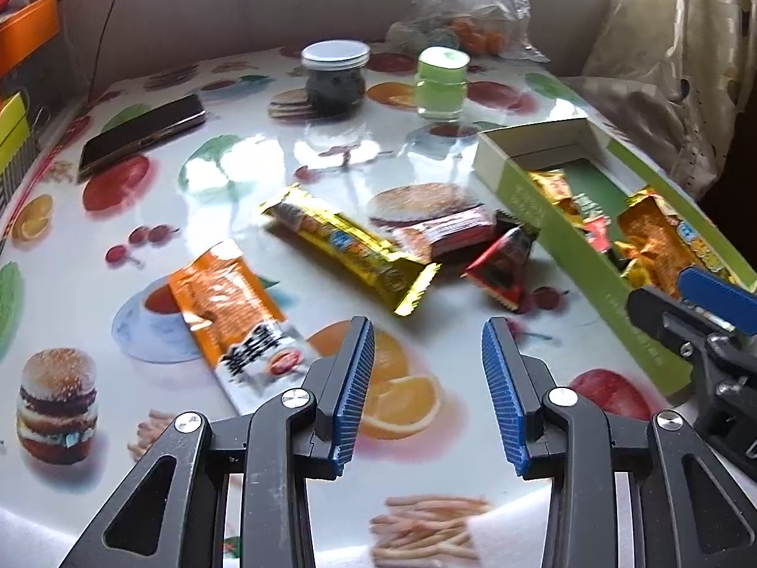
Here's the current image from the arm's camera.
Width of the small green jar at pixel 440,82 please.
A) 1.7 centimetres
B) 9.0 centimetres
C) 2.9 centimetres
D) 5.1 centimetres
D
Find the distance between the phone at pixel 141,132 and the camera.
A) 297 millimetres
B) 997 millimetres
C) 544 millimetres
A
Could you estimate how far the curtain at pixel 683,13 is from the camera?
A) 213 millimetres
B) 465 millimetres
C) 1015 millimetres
B
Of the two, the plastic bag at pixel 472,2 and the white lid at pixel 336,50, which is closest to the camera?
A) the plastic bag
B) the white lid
B
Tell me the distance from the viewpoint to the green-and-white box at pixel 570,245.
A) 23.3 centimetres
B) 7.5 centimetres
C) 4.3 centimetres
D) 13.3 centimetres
A
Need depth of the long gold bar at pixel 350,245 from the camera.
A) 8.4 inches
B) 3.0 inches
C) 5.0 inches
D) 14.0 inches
A
